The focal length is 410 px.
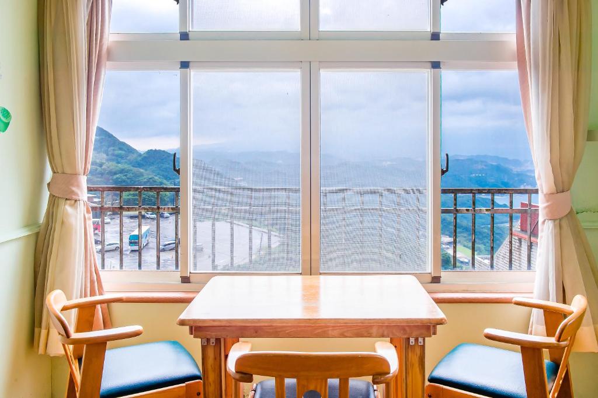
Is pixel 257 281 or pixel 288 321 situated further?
pixel 257 281

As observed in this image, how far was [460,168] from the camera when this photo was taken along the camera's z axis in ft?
7.78

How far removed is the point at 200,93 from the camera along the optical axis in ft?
7.63

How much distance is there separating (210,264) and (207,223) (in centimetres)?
24

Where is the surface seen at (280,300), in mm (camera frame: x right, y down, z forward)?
(-77, 425, 1712)

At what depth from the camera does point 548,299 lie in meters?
2.08

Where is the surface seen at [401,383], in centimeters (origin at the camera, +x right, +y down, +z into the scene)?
(41, 75, 165)

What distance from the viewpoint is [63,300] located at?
1.75m

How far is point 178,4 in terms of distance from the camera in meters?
2.29

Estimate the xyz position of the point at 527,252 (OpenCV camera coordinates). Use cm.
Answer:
(135, 32, 241)

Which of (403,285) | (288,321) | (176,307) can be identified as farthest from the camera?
(176,307)

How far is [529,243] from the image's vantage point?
2.40 metres

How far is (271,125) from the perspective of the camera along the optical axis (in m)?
2.33

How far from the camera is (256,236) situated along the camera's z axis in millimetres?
2354

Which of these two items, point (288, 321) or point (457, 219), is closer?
point (288, 321)

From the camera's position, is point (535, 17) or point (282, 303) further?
point (535, 17)

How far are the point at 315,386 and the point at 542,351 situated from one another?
2.82 feet

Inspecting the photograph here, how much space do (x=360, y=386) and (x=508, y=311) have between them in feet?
3.74

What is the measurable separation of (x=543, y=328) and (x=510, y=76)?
1400mm

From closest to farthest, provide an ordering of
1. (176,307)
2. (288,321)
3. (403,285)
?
1. (288,321)
2. (403,285)
3. (176,307)

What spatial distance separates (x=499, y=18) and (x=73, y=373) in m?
2.76

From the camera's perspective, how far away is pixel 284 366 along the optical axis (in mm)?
1102

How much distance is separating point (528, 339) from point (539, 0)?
1.70m
